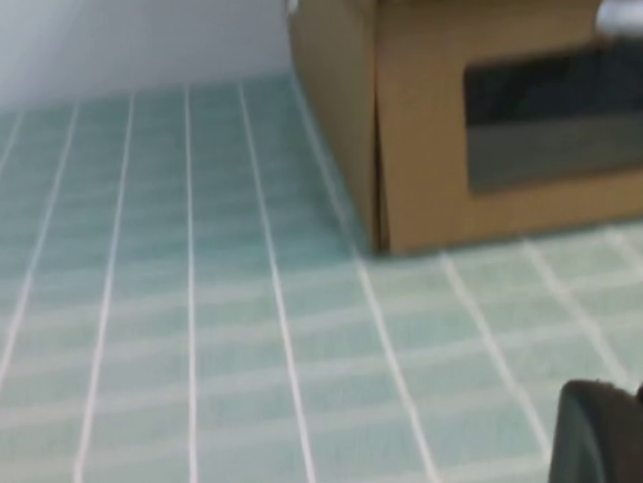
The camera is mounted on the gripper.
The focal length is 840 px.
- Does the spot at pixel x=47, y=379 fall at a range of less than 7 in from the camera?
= no
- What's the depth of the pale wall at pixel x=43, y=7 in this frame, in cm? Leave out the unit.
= 71.3
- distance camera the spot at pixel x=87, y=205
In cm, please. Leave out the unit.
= 57.5
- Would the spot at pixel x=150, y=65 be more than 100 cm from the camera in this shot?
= no
